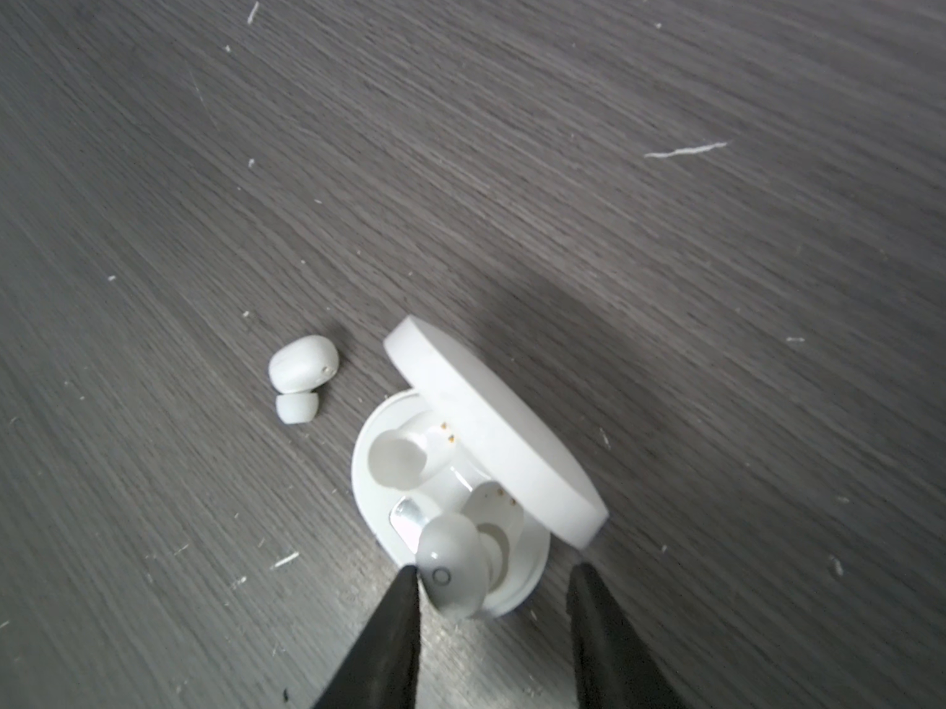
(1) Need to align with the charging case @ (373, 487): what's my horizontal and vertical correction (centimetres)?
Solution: left 3.2 cm / up 0.6 cm
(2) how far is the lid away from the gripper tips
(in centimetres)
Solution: 4.4 cm
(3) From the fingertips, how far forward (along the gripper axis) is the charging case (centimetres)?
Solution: 2.3 cm
